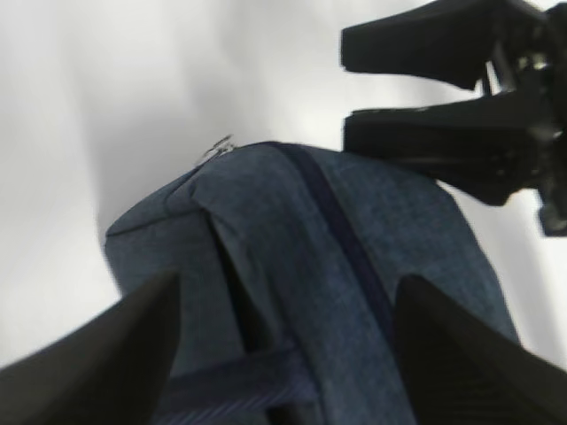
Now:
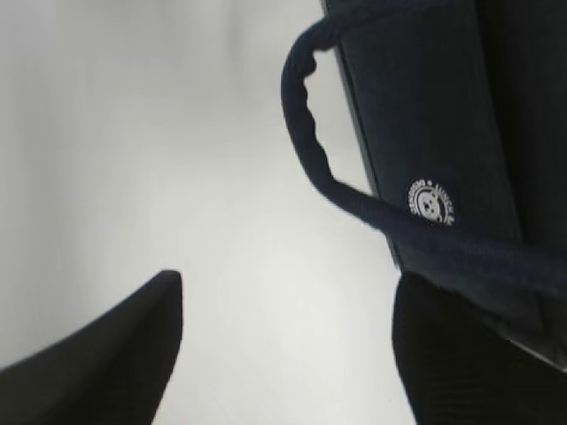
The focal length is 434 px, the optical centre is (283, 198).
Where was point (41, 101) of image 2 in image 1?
out of view
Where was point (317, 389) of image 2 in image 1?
out of view
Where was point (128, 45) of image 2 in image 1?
out of view
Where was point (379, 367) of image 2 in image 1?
out of view
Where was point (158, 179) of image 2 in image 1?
out of view
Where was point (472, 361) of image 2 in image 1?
on the gripper
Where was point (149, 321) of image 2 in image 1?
on the gripper
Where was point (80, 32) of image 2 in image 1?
out of view
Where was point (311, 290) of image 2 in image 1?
out of view
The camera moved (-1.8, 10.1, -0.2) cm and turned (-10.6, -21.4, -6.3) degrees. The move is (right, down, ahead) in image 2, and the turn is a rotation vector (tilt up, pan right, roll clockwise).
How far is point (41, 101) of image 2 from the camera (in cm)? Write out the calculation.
Same point in image 1: out of view, so can't triangulate
Depth ≈ 32.6 cm
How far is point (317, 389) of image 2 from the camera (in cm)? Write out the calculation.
Same point in image 1: out of view, so can't triangulate
Depth ≈ 36.4 cm
